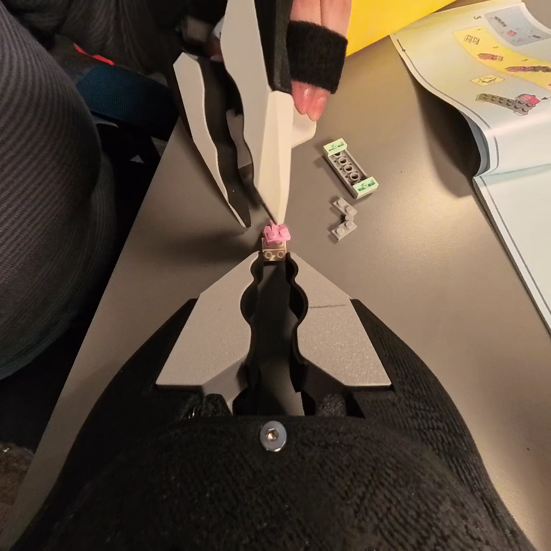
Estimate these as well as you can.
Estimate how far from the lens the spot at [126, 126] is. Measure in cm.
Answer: 35.0 centimetres
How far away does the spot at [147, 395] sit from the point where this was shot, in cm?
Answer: 6.2 centimetres
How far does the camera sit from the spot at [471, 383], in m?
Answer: 0.126 metres
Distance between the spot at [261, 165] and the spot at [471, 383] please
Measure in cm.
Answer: 16.3 centimetres
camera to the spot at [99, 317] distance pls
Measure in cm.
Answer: 15.2 centimetres
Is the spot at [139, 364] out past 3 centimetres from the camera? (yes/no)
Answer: yes
